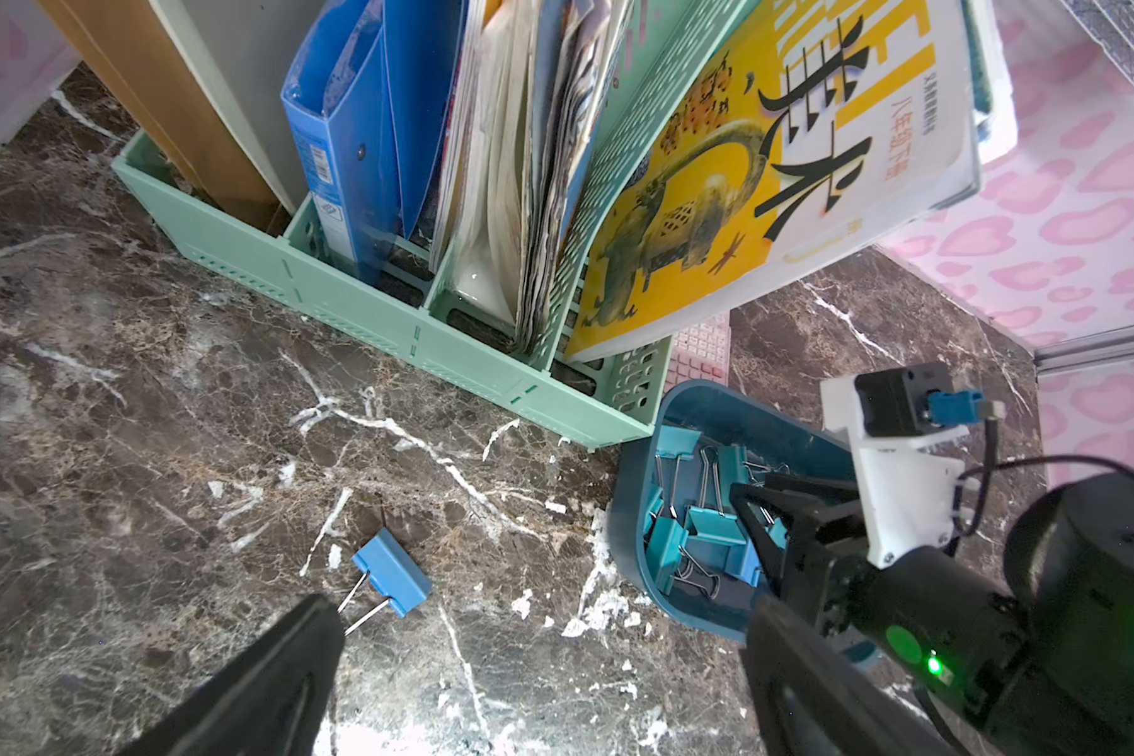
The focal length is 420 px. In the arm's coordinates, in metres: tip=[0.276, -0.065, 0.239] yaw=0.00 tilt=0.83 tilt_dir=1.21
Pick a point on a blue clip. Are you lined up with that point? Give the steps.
Blue clip: pixel (399, 581)
Spot straight below the gripper: (424, 549)
Offset right in the picture ~ -0.016 m
Offset up in the picture ~ -0.017 m
Picture right, in the arm's axes = (cos(yaw), sin(yaw)) = (cos(0.00), sin(0.00)) = (1.000, 0.000)
Picture up, in the arm's axes = (-sin(yaw), cos(yaw)) = (0.000, 1.000)
Move = offset right * picture right + offset up * picture up = -0.016 * (1.000, 0.000) + (-0.017) * (0.000, 1.000) = (-0.016, -0.017) m
Goal = tip + move = (0.276, -0.065) + (-0.016, -0.017) = (0.260, -0.082) m
Length of the move = sqrt((-0.016)**2 + (-0.017)**2) = 0.023 m
Lined up (within 0.02 m)? 0.023 >= 0.02, so no
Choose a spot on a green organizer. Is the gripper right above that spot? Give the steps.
Green organizer: pixel (593, 402)
Spot straight below the gripper: (424, 549)
Offset right in the picture ~ 0.089 m
Offset up in the picture ~ 0.085 m
Picture right, in the arm's axes = (cos(yaw), sin(yaw)) = (cos(0.00), sin(0.00)) = (1.000, 0.000)
Picture up, in the arm's axes = (-sin(yaw), cos(yaw)) = (0.000, 1.000)
Move = offset right * picture right + offset up * picture up = 0.089 * (1.000, 0.000) + 0.085 * (0.000, 1.000) = (0.089, 0.085) m
Goal = tip + move = (0.276, -0.065) + (0.089, 0.085) = (0.365, 0.020) m
Length of the move = sqrt(0.089**2 + 0.085**2) = 0.123 m
Lined up (within 0.02 m)? 0.123 >= 0.02, so no
